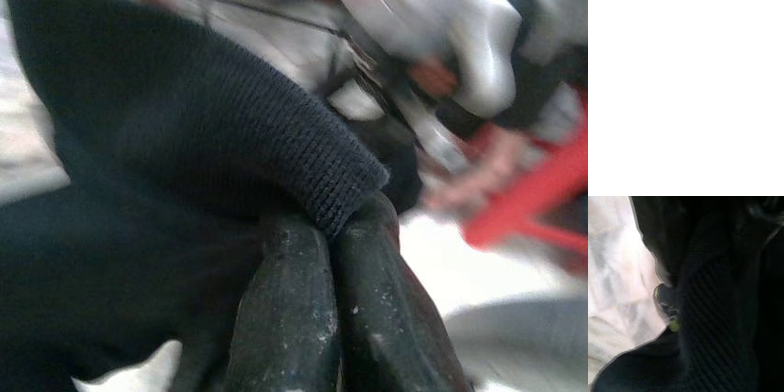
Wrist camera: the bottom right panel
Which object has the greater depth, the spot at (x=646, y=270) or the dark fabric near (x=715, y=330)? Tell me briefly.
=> The spot at (x=646, y=270) is the farther one.
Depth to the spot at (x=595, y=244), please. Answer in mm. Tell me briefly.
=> It's roughly 744 mm from the lens.
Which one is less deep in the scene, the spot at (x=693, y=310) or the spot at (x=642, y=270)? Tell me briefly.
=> Looks like the spot at (x=693, y=310).
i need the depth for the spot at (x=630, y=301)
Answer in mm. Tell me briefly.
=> It's roughly 813 mm from the lens.
